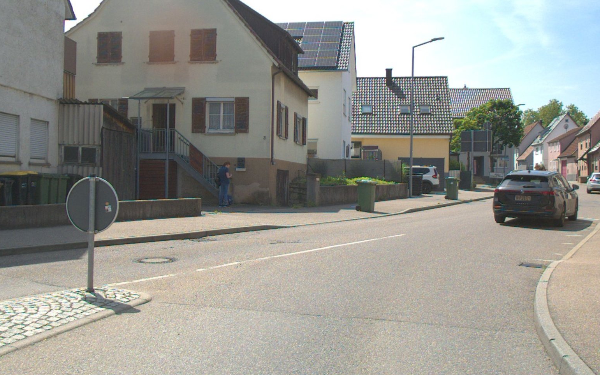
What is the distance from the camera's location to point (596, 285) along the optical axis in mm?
7944

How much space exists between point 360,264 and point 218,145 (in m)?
15.7

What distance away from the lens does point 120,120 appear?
72.2 ft

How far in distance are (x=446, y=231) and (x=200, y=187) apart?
12203mm

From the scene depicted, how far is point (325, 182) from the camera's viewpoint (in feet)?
96.4

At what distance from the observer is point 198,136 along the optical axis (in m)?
24.8

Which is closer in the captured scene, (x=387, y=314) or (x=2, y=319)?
(x=2, y=319)

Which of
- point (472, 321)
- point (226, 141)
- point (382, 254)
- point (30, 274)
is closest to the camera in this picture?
point (472, 321)

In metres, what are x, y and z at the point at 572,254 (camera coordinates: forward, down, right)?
(11.52, 1.14, 4.90)

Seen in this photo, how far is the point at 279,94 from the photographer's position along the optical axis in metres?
25.6

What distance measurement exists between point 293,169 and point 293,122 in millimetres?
2051

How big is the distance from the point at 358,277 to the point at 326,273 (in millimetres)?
460

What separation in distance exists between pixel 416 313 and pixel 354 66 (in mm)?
36266

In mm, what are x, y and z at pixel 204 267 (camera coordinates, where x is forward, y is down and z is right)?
(9302, 1126, -1408)

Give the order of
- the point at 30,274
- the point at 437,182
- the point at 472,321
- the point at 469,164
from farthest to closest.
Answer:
the point at 469,164
the point at 437,182
the point at 30,274
the point at 472,321

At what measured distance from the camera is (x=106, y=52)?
25427 mm

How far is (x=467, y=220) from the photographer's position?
18.4 metres

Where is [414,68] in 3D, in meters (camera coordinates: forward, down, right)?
(32.66, -5.90, 5.95)

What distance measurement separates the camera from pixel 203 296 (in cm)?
716

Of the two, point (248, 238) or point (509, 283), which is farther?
point (248, 238)

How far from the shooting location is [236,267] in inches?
363

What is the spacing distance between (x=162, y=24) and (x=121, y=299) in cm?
2007
